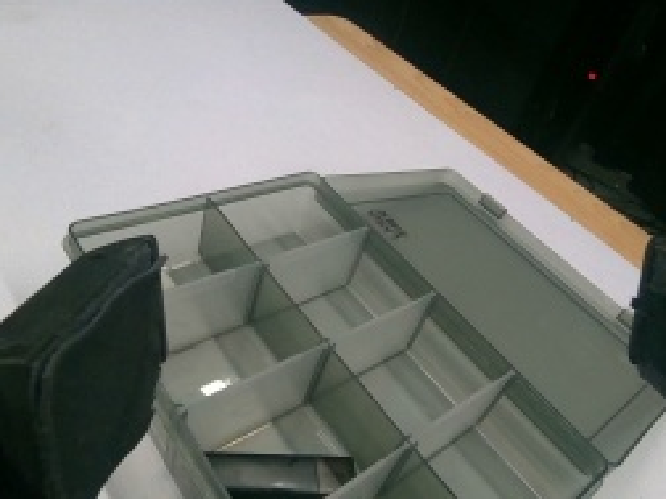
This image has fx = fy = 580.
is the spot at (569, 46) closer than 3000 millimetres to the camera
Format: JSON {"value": true}
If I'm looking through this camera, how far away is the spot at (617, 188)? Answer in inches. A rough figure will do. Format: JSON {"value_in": 71}
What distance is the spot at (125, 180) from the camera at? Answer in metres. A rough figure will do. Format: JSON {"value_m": 0.33}
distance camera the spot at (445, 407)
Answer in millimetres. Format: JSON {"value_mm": 267}
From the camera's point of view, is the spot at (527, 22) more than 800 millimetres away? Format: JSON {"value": true}
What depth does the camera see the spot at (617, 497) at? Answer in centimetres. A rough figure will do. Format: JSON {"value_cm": 26}
